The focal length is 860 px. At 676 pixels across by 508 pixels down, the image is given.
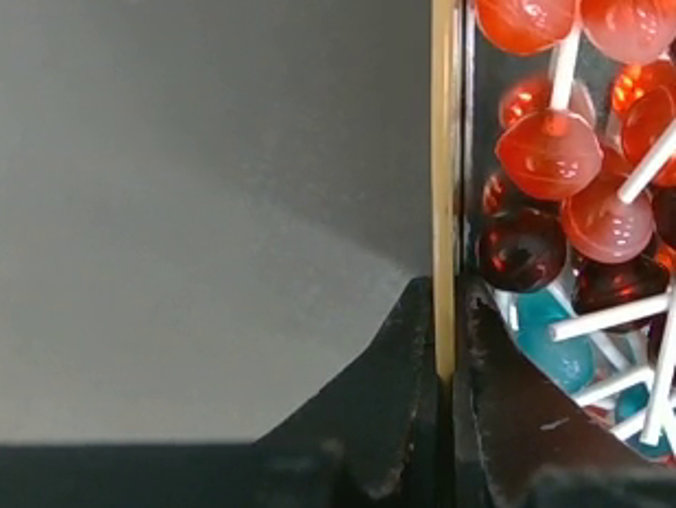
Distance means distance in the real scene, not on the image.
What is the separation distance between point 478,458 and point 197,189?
0.096 meters

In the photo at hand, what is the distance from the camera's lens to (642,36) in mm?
117

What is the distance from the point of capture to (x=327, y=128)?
0.479 feet

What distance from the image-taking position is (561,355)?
14.8 centimetres

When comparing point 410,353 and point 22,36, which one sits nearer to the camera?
point 410,353

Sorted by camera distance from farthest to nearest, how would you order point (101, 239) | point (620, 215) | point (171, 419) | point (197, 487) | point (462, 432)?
point (171, 419) > point (101, 239) > point (620, 215) > point (462, 432) > point (197, 487)

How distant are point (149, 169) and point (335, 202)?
3.4 centimetres

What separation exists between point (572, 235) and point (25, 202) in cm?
10.2

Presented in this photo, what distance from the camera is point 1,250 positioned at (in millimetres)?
176

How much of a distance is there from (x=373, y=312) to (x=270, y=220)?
27 mm

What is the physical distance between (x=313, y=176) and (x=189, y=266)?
1.31 inches

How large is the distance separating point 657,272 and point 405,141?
0.048 meters

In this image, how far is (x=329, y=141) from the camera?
0.147 metres

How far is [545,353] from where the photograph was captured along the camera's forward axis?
0.149 m

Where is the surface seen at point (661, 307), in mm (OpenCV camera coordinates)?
(53, 9, 136)

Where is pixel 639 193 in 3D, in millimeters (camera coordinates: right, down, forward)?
(48, -9, 130)

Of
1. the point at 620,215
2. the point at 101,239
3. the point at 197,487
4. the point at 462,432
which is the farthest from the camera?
the point at 101,239

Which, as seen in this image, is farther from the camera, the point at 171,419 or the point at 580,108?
the point at 171,419

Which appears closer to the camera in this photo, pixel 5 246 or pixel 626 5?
pixel 626 5

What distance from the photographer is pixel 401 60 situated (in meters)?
0.136

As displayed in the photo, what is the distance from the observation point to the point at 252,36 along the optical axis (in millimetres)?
140

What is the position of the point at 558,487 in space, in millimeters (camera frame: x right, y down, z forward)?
(9, 9, 33)

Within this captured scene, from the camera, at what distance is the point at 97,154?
15.9 cm
